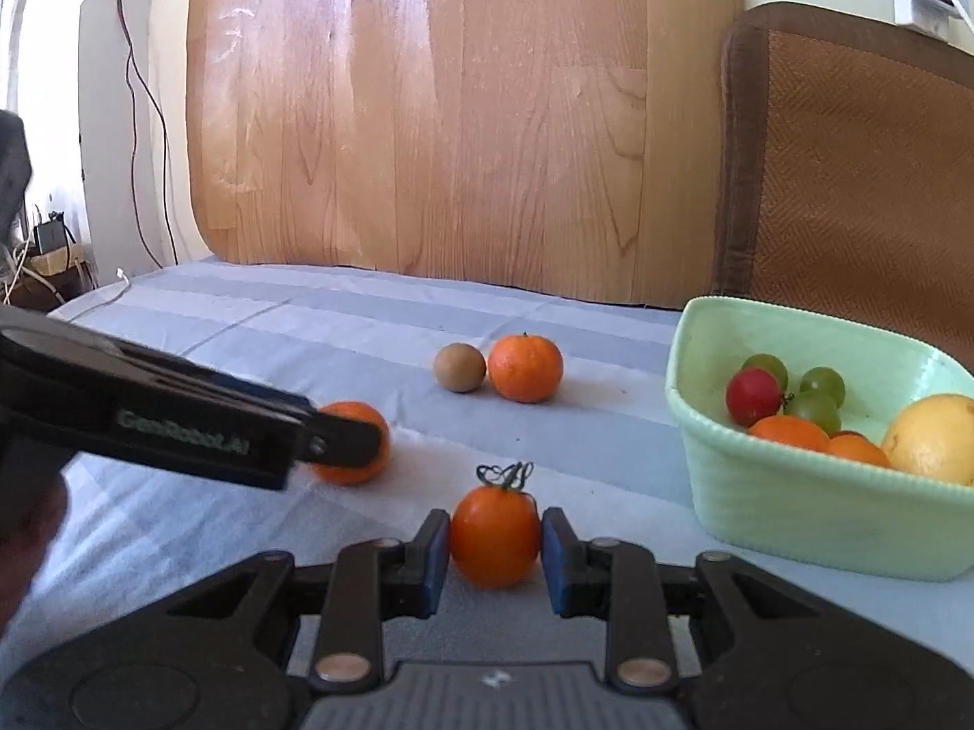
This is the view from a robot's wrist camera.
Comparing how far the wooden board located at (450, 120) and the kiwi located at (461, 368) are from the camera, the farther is the wooden board.
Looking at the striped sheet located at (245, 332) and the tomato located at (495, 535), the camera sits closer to the tomato.
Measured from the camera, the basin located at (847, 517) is 14.0 centimeters away.
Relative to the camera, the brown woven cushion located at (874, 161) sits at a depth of 30.9 centimeters.
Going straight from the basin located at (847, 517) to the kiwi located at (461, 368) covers 19.9 centimeters.
